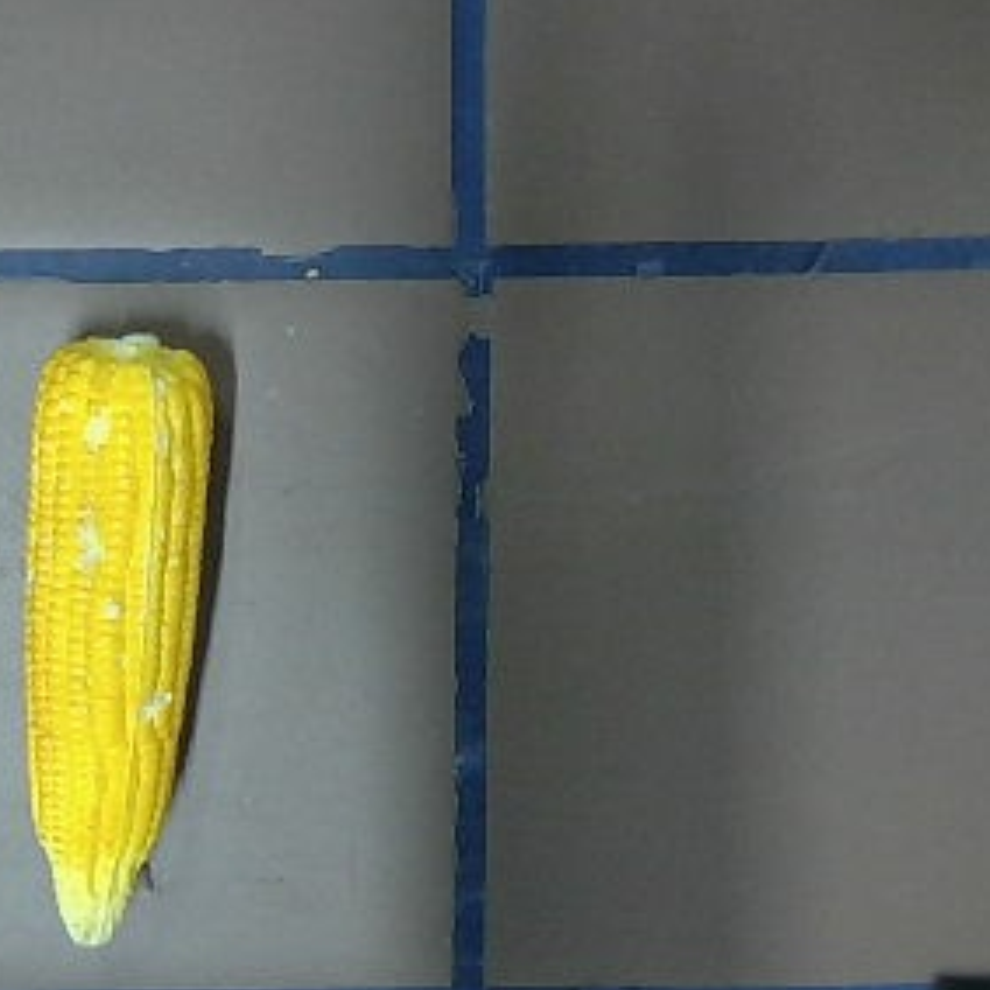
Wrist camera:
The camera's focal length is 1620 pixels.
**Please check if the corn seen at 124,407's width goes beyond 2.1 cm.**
Yes.

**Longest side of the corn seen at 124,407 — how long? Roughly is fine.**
Looks like 18 cm.

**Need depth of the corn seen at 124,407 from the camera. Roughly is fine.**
Maybe 46 cm.

